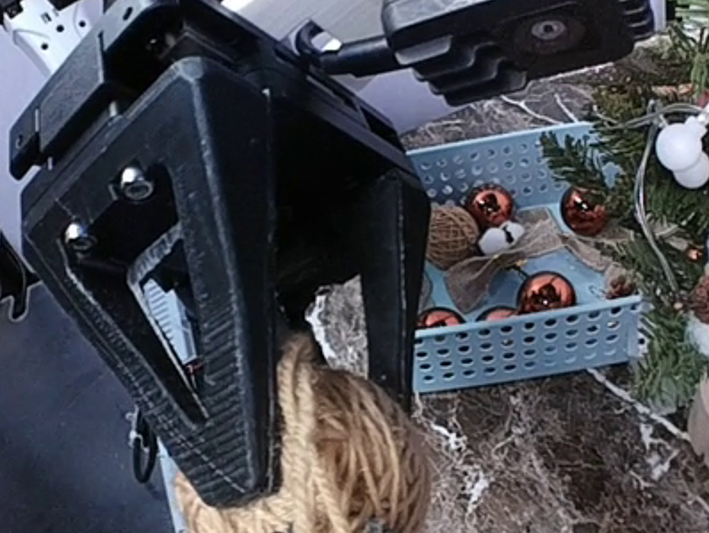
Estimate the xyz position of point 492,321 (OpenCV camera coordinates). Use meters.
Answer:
(0.089, 0.036, 0.388)

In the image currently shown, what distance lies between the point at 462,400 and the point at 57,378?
394 millimetres

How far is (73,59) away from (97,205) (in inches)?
1.48

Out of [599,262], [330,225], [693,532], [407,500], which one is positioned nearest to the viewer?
[407,500]

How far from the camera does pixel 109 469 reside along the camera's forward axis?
0.47m

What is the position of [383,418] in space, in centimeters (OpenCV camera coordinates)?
(0.6, 2.8, 11.2)

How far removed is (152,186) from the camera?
11.3 centimetres

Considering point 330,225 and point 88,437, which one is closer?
point 330,225

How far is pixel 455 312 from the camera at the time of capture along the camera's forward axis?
456 mm

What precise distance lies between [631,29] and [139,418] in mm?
489

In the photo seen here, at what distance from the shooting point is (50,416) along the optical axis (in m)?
0.52

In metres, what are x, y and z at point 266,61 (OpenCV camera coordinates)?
(-0.019, -0.045, 0.129)

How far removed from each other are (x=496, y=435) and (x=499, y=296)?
12.5 centimetres

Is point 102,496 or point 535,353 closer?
point 535,353

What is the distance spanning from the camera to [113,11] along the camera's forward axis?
11.6 cm

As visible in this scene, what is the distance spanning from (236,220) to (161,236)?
0.03 metres

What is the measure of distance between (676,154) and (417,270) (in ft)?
0.30

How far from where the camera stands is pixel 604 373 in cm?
42.5

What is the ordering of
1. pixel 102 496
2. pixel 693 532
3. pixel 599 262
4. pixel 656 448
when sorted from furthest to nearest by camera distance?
pixel 599 262, pixel 102 496, pixel 656 448, pixel 693 532

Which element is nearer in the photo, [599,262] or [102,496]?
[102,496]

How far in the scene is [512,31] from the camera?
0.12 metres

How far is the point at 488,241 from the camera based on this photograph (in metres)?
0.50

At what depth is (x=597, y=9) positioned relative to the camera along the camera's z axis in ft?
0.35
